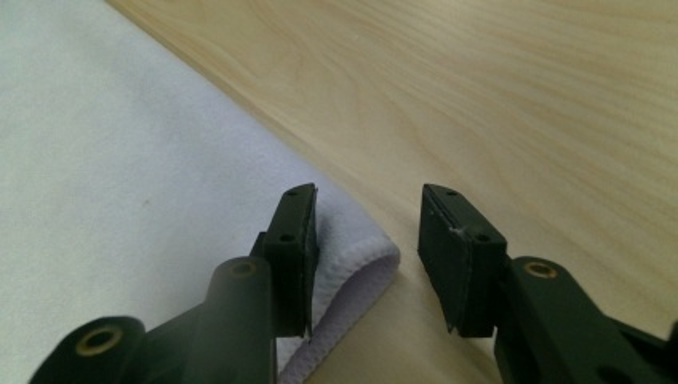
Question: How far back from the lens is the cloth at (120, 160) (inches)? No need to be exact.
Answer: 7 in

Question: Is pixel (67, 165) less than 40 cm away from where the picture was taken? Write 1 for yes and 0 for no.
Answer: 1

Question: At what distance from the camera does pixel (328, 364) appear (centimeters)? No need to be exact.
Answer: 10 cm

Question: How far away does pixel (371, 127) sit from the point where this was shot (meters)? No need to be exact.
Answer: 0.15 m

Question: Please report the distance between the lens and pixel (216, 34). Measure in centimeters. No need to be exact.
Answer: 20 cm

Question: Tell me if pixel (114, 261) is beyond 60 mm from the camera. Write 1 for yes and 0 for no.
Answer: 1

